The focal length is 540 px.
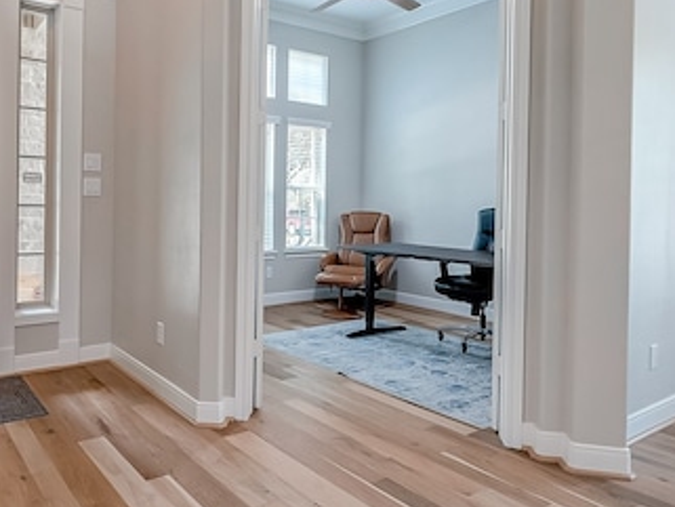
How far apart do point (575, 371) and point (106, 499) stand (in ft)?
6.80

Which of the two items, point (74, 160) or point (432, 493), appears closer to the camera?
point (432, 493)

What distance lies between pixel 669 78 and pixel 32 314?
3974 millimetres

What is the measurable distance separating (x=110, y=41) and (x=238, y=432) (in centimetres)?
273

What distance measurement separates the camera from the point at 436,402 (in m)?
3.43

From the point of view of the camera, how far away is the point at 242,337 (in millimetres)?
2871

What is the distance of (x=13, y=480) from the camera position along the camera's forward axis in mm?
2096

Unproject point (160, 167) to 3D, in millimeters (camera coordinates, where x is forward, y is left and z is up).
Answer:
(3104, 1078, 524)

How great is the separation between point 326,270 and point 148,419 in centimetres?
370

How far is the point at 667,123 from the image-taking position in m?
3.21

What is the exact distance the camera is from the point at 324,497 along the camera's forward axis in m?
2.27

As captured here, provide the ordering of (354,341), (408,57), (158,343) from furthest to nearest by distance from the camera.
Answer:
1. (408,57)
2. (354,341)
3. (158,343)

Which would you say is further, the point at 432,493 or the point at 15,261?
the point at 15,261

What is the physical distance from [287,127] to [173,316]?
152 inches

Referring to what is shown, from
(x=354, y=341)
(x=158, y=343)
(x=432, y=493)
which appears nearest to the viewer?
(x=432, y=493)

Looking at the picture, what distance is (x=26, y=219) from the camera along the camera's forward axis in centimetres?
339

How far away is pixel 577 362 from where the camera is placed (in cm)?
271

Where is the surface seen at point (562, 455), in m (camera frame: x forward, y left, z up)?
(2.78, -0.96, -0.89)

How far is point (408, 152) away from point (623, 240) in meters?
4.23

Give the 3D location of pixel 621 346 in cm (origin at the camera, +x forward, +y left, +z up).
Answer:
(270, -118, -38)

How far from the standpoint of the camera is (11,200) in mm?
3166

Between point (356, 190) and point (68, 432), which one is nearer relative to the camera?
point (68, 432)

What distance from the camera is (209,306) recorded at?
278 cm
